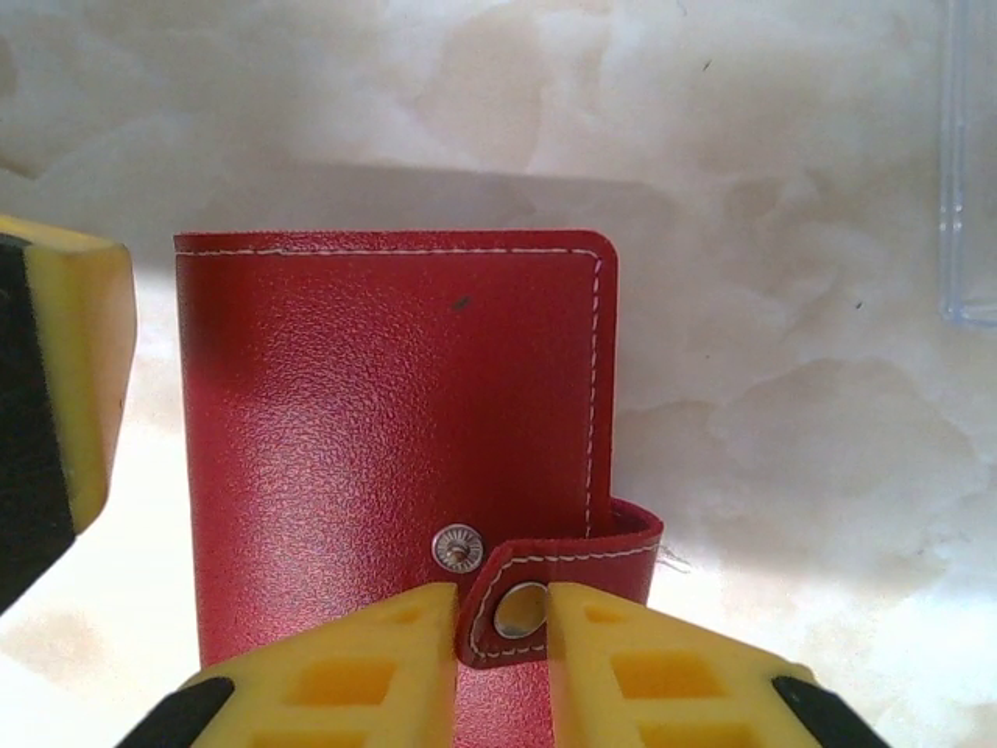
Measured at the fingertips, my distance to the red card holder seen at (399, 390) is 3.7 cm.
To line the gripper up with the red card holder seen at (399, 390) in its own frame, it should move 1.6 cm left and 3.0 cm up.
